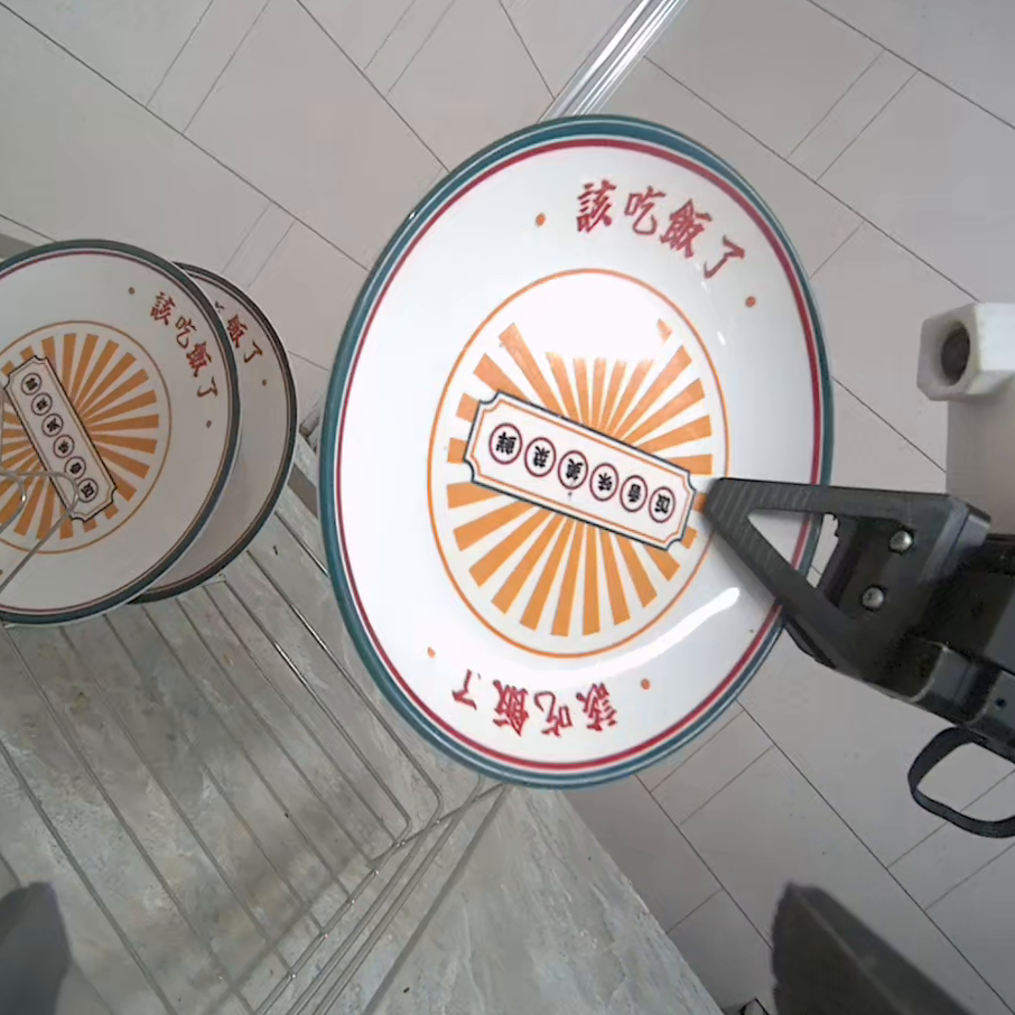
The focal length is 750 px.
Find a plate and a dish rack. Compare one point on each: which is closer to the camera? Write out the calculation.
Plate: at (580, 352), depth ≈ 25.4 cm
Dish rack: at (163, 757), depth ≈ 39.5 cm
Comparison: 25.4 < 39.5
Closer to the camera: plate
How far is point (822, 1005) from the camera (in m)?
0.082
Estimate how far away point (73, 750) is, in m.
0.351
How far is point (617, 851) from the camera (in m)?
0.758
